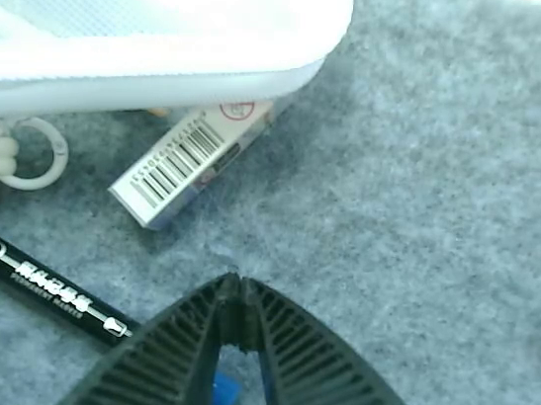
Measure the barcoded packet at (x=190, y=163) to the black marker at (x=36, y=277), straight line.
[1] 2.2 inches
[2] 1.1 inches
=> 1
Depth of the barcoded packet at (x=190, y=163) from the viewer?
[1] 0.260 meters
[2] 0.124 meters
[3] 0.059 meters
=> 2
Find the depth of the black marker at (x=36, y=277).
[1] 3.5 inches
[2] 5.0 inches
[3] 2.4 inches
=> 2
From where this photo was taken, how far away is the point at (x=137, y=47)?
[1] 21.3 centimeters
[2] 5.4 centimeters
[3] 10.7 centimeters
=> 3
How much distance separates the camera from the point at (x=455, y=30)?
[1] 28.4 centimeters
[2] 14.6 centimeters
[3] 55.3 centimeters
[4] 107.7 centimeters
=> 2
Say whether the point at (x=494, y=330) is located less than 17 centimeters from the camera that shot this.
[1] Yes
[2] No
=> 1
